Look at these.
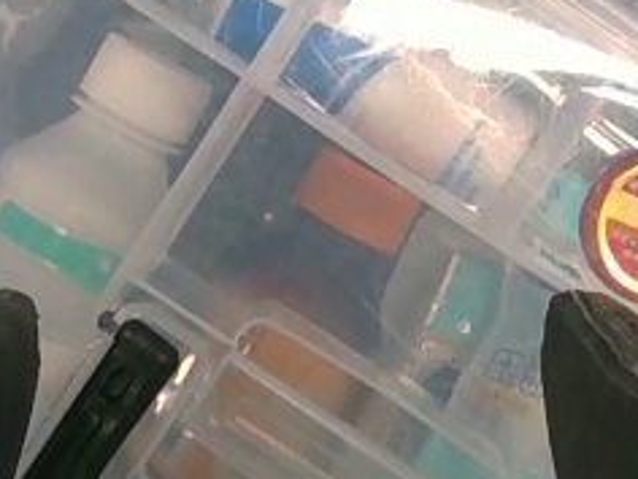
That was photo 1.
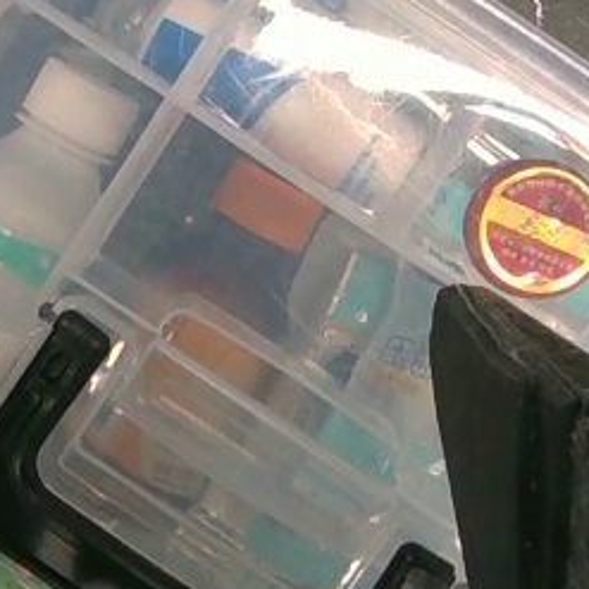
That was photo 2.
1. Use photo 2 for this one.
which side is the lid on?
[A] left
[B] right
A
